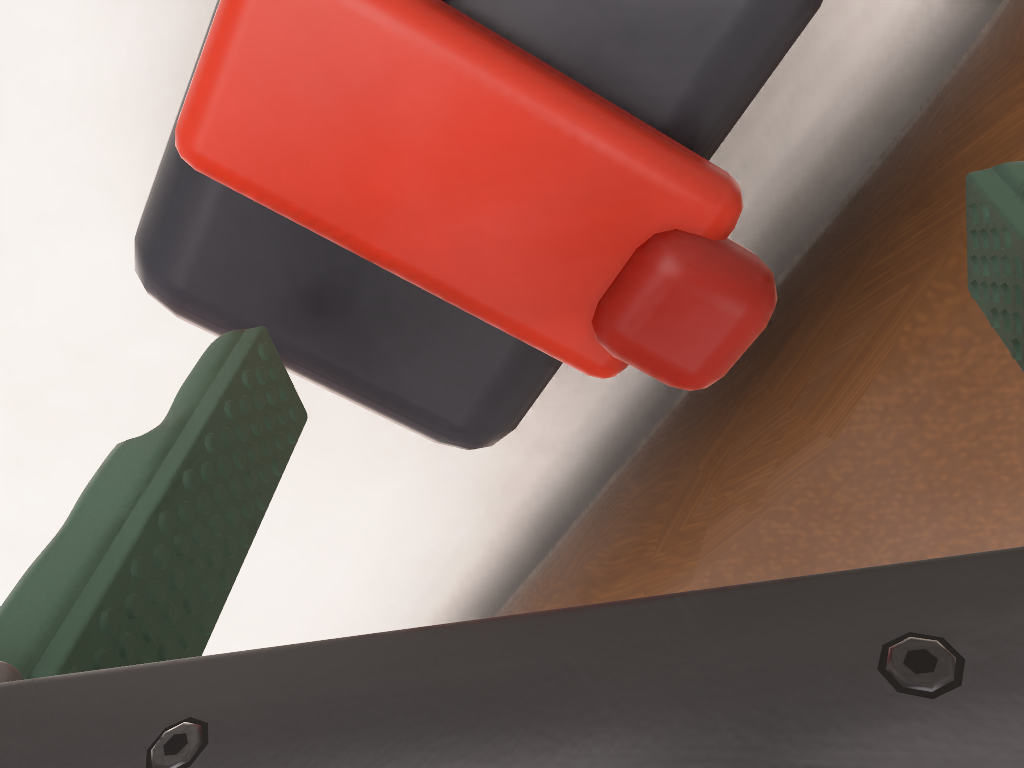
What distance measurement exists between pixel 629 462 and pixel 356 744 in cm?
18.1

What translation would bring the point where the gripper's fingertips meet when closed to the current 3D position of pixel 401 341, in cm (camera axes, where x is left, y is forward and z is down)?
(3.6, 3.1, 0.4)

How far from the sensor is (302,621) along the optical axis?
31.1cm

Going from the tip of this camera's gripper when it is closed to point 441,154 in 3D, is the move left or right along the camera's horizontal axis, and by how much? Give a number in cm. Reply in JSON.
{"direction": "left", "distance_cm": 2.6}

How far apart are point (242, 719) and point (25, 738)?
0.019 meters

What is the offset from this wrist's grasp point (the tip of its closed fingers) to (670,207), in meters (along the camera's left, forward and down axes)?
(-0.012, 0.001, -0.016)

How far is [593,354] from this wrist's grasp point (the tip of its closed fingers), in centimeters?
1.9

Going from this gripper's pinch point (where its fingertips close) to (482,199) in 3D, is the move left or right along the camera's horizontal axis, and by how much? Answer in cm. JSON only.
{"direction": "left", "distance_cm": 1.9}

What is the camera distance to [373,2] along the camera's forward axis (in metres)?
0.139

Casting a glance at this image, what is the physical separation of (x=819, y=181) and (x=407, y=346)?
4.03 inches

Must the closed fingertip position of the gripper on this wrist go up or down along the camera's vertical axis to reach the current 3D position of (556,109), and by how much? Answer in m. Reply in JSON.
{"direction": "up", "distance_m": 0.030}

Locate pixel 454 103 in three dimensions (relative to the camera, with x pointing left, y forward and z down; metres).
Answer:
(0.009, 0.145, -0.044)

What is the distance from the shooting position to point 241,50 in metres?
0.144

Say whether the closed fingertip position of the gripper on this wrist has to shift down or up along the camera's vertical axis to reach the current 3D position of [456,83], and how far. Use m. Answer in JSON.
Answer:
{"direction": "up", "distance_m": 0.034}

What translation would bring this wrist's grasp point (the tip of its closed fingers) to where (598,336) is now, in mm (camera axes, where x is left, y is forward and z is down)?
(-1, 12, 4)

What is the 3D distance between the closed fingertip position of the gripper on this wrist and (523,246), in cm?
1.8

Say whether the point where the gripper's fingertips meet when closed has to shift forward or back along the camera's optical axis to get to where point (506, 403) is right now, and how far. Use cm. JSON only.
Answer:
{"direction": "forward", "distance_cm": 4.0}

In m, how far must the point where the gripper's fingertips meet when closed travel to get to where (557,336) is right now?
0.018

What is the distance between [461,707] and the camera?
0.206ft

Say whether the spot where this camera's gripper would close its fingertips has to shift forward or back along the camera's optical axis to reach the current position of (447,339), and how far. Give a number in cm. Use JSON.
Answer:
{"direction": "forward", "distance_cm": 3.0}
